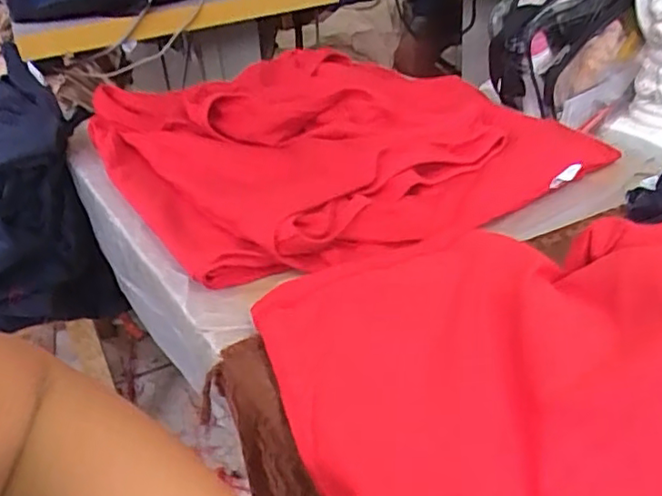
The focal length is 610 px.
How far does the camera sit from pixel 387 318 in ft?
1.330

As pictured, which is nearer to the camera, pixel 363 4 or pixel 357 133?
pixel 357 133

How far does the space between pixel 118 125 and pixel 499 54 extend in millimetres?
447

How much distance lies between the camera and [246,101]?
68.5cm

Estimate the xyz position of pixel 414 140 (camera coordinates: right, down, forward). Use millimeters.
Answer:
(84, -109, 617)

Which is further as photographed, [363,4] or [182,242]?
[363,4]

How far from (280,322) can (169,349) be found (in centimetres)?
32.4

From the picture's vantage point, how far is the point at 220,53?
3.780ft

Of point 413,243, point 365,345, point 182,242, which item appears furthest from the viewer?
point 182,242

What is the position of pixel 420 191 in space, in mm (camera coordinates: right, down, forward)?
(82, -52, 560)

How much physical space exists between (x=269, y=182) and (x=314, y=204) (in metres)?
0.085

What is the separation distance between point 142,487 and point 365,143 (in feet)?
1.381

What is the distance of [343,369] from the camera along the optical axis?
37.6 centimetres

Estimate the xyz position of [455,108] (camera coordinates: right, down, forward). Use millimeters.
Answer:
(138, -155, 676)

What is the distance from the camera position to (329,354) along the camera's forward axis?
1.276ft

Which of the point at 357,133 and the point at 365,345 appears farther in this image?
the point at 357,133

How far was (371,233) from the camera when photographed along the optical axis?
515 mm

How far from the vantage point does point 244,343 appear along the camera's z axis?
41.8 centimetres

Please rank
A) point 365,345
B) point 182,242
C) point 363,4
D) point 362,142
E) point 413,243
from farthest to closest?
point 363,4 → point 362,142 → point 182,242 → point 413,243 → point 365,345

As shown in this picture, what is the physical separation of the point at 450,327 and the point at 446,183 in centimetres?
22.4

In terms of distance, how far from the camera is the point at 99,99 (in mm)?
714

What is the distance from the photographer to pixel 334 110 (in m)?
0.679

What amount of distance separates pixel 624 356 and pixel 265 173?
38.7 centimetres
